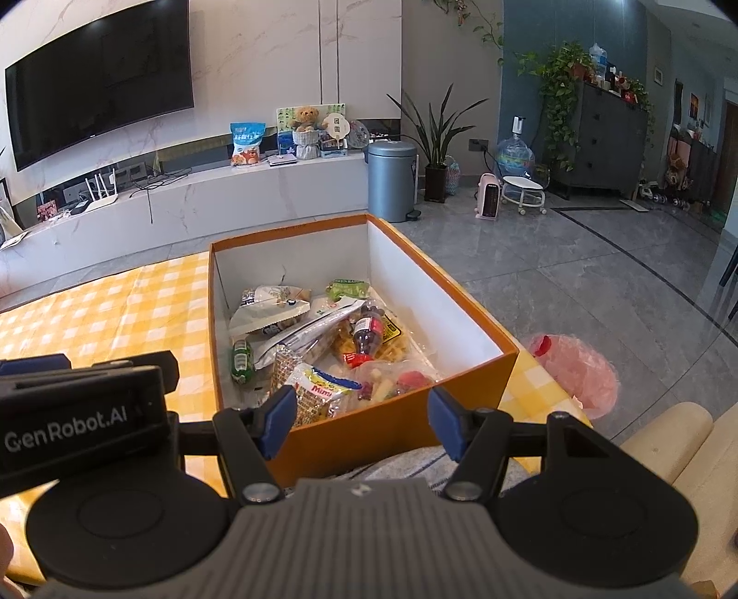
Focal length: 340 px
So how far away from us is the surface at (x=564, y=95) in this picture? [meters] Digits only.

1.692

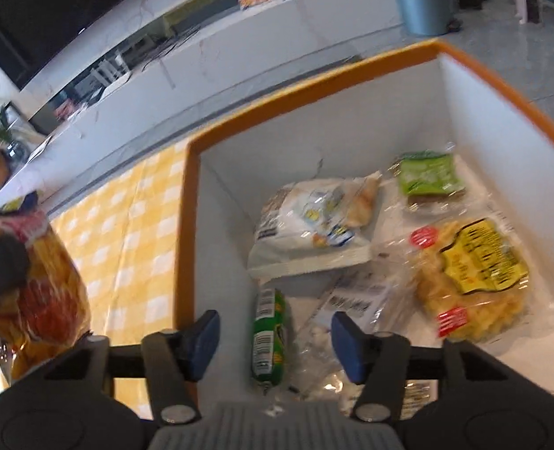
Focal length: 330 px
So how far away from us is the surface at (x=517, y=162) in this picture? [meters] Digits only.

0.164

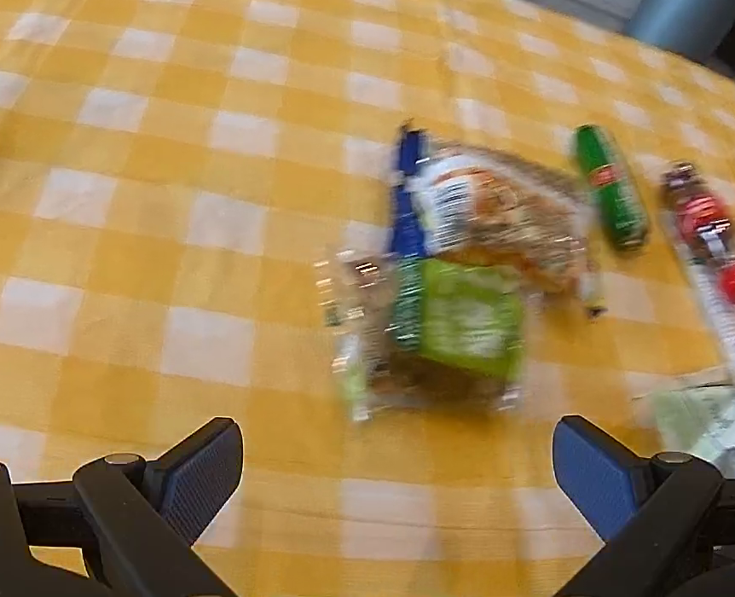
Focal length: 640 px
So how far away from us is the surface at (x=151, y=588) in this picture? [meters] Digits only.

0.065

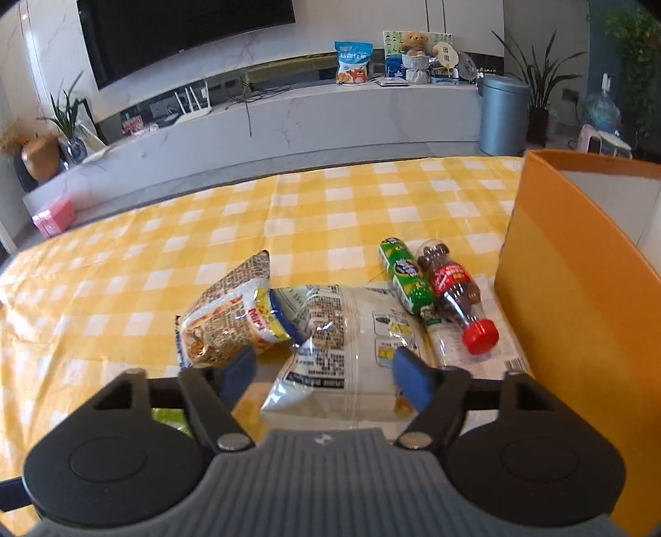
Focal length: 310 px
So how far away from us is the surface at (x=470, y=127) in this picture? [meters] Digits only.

1.278

